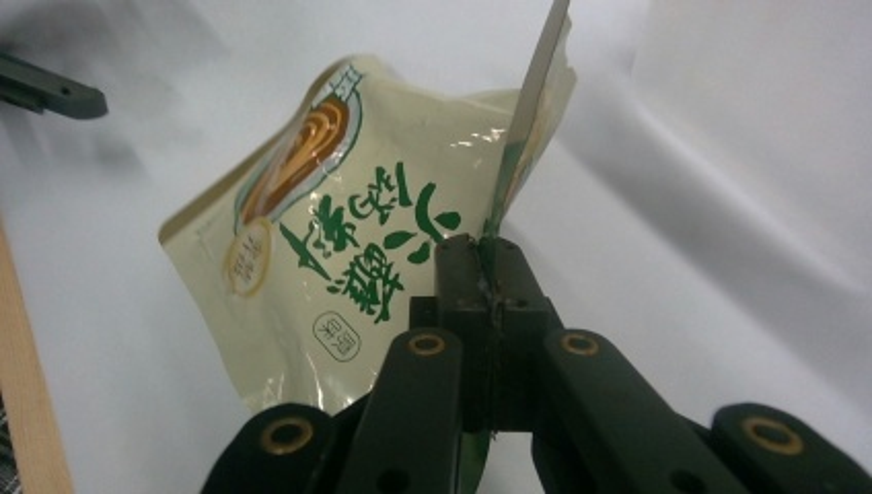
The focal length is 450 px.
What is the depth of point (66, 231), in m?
0.197
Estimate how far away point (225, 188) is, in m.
0.197
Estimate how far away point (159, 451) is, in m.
0.156
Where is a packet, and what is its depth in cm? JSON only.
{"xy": [299, 245], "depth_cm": 17.1}
